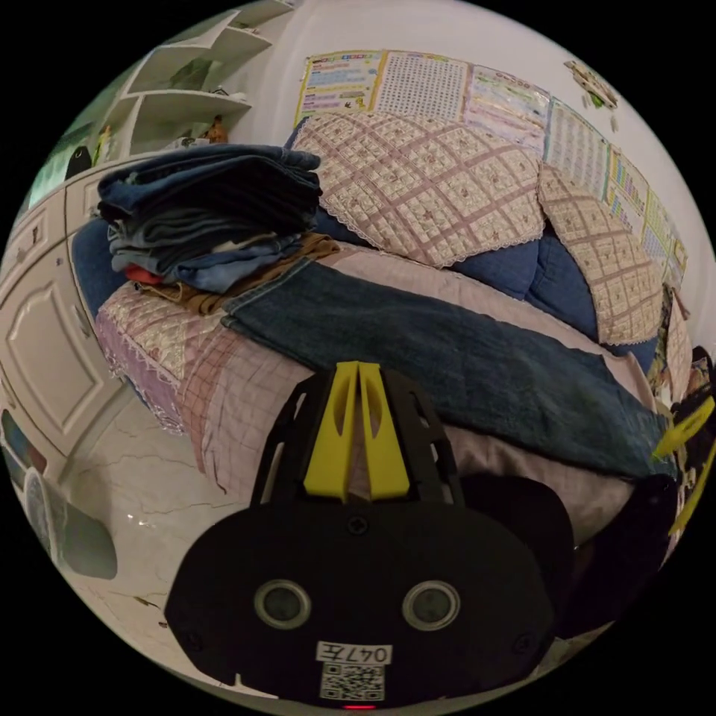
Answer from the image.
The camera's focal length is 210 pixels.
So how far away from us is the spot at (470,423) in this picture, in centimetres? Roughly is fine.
Roughly 32 cm from the viewpoint.

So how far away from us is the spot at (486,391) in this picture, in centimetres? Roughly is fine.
Its depth is about 37 cm.

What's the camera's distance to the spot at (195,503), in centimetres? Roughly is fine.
The depth is 83 cm.

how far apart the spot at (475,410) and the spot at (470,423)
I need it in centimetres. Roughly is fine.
It comes to 3 cm.

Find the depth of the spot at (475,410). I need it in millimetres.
Looks like 334 mm.

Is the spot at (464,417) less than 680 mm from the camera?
yes

